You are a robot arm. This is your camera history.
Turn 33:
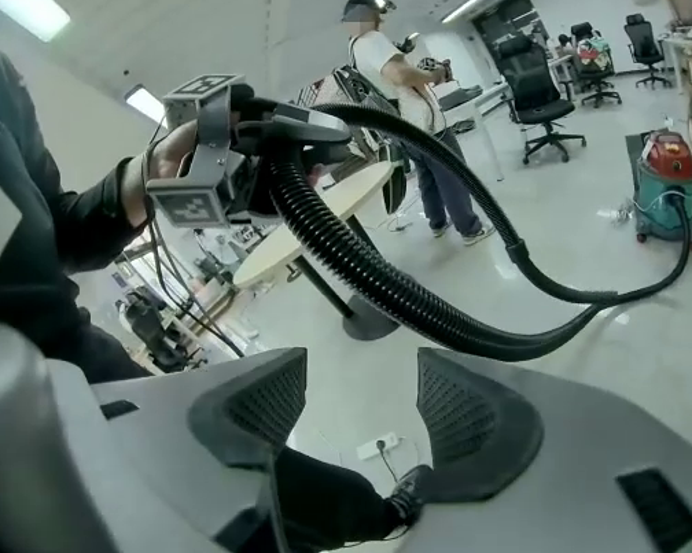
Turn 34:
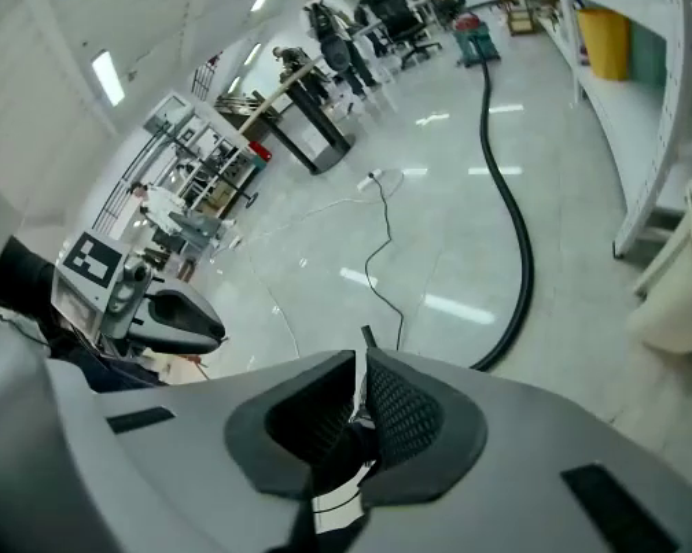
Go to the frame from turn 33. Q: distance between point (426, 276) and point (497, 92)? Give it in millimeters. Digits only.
1867
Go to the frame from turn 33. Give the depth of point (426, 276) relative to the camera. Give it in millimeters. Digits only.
1329
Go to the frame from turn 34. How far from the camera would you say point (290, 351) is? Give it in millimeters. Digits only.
1028
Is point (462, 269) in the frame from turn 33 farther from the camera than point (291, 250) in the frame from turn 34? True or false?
False.
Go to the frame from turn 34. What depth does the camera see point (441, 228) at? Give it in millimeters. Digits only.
770
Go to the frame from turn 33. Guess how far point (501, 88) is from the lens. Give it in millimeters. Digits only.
1160
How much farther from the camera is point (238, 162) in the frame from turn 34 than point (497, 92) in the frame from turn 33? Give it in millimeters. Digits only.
2744
